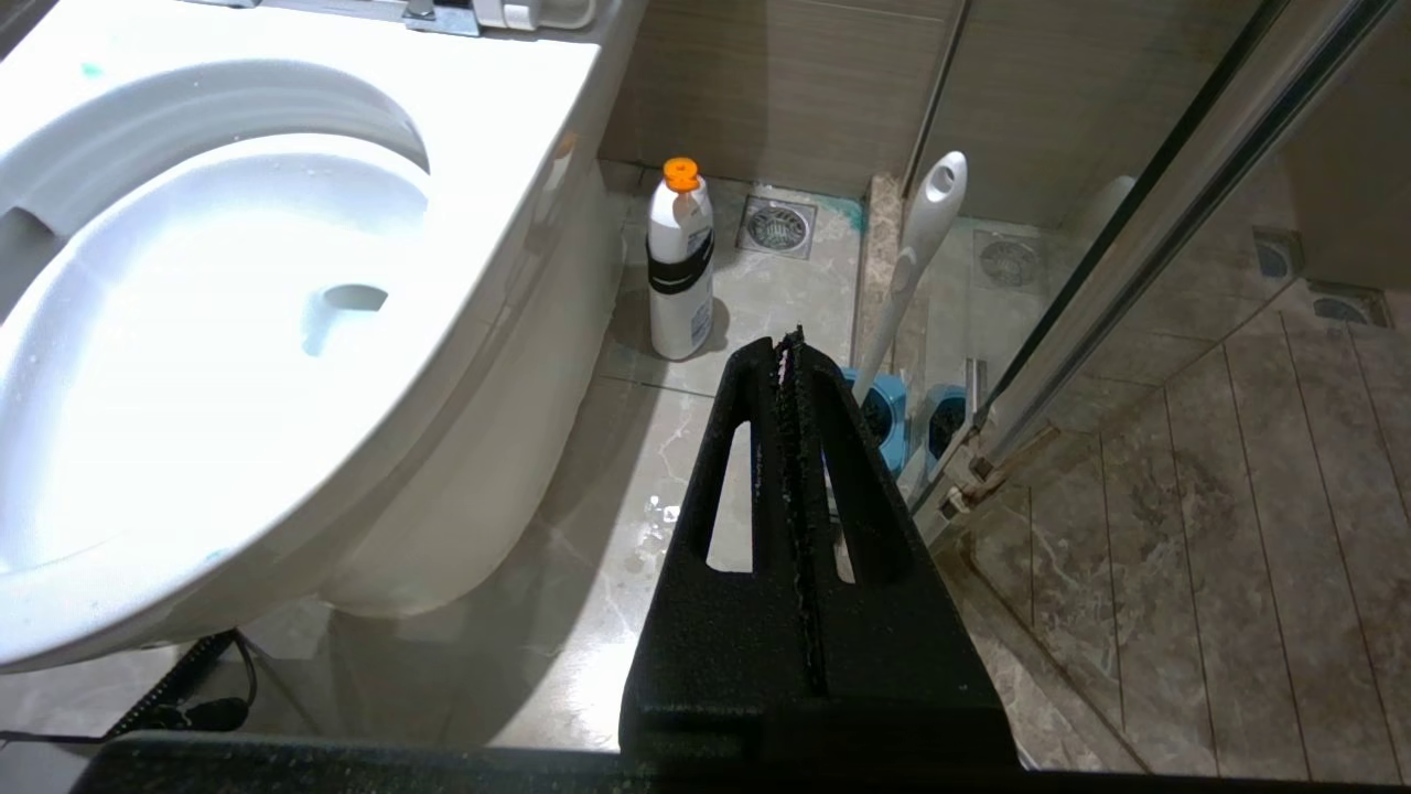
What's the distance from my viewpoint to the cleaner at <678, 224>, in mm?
around 661 mm
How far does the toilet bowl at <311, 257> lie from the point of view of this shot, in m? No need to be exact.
around 0.61 m
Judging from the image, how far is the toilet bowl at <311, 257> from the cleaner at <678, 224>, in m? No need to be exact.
around 0.32 m
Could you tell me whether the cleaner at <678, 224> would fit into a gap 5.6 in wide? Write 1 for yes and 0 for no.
1
